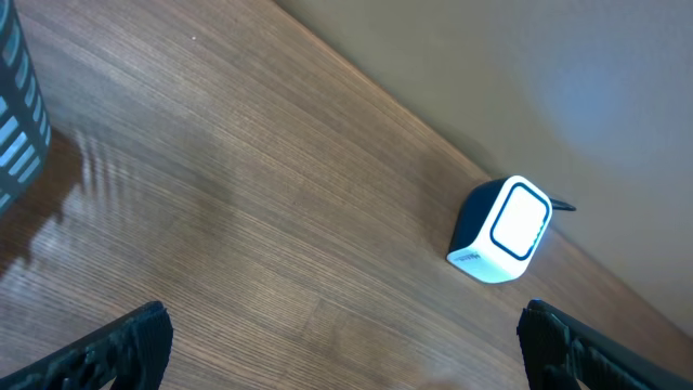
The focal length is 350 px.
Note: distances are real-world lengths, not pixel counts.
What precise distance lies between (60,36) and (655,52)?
21.44 inches

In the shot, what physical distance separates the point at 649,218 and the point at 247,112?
0.556 metres

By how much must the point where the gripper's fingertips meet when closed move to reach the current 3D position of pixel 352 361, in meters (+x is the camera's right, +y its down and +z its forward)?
(0.007, 0.143, 0.278)

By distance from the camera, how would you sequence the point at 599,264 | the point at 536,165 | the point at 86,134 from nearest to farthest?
the point at 86,134 < the point at 536,165 < the point at 599,264

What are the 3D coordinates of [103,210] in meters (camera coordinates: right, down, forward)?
(-0.213, 0.013, 0.304)

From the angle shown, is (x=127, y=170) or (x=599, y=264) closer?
(x=127, y=170)

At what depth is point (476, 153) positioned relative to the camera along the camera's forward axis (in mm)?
524

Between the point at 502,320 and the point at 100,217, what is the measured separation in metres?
0.493

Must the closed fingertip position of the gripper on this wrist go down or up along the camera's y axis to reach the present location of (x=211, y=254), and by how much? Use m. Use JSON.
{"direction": "down", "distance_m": 0.022}

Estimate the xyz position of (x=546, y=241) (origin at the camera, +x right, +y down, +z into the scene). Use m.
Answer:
(0.326, 0.073, 0.571)

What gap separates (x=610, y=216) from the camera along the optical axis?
516mm

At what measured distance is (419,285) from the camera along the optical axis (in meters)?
0.435

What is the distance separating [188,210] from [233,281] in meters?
0.080

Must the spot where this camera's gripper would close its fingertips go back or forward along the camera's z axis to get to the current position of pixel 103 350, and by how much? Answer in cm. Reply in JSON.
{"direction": "back", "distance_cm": 2.5}

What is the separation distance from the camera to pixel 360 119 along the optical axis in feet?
1.497

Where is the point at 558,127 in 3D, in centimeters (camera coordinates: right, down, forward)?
(25.8, -8.4, 42.6)

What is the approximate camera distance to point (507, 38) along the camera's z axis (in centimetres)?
36.0

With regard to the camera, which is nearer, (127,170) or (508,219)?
(127,170)

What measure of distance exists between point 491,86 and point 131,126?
1.282ft

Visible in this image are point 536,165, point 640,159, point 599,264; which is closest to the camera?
point 640,159

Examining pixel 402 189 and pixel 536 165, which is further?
pixel 536 165

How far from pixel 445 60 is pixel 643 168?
0.275 meters

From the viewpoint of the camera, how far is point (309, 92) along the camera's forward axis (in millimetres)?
431

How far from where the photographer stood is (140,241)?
1.021ft

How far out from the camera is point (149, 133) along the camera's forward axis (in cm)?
33.6

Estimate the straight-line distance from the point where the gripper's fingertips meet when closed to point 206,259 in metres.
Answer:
0.273

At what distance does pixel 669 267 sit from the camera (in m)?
0.555
